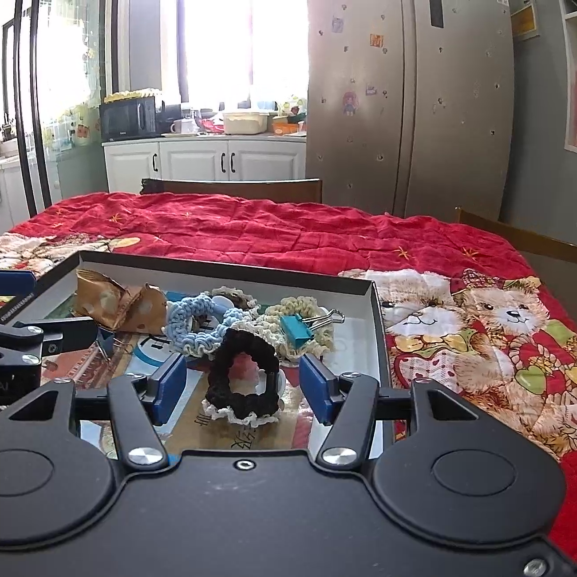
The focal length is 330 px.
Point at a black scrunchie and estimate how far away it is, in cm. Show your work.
Position in the image: (237, 341)
Edge pixels: (209, 370), (278, 379)
Apparent size = √((278 - 209)² + (379 - 370)²) = 70 px
Actual size ≈ 4.4 cm
Depth = focal length · actual size / apparent size = 330 · 4.4 / 70 = 20.7 cm
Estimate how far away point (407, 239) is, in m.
0.46
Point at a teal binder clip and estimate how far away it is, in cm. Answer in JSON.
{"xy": [298, 329], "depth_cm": 23.6}
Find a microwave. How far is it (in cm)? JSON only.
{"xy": [126, 119], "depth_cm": 183.3}
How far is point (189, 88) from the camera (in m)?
2.06
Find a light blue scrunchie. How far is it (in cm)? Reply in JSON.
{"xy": [192, 343], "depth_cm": 23.0}
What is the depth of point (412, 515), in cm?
3.6
